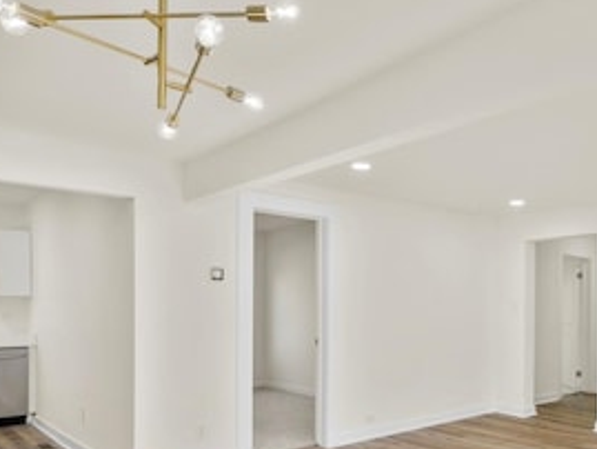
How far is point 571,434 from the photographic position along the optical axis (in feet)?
16.6

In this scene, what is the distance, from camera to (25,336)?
7347mm

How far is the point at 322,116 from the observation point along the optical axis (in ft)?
10.4

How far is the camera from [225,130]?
3.81m

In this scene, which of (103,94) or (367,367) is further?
(367,367)

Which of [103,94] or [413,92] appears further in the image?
[103,94]

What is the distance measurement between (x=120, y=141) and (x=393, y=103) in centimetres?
222

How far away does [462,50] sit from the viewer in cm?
230

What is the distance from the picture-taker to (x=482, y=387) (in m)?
6.27

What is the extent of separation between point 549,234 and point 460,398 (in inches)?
84.8

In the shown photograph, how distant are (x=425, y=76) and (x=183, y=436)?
130 inches

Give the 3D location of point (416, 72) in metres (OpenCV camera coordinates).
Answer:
(0.54, -0.65, 2.53)

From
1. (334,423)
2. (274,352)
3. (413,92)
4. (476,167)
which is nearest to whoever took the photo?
(413,92)

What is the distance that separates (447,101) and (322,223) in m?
3.08

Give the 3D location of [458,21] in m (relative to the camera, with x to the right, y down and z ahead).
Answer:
(0.64, -0.76, 2.22)

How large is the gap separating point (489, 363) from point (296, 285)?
3.33 meters

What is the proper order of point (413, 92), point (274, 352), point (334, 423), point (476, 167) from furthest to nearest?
point (274, 352) > point (334, 423) > point (476, 167) > point (413, 92)

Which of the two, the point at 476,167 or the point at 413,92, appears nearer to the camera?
the point at 413,92

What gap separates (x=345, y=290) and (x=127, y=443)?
2225mm

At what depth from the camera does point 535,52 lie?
6.58ft

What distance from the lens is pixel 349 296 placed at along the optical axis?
5410 mm

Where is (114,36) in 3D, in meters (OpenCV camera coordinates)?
(-0.68, -0.72, 2.65)

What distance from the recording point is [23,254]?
23.3 ft
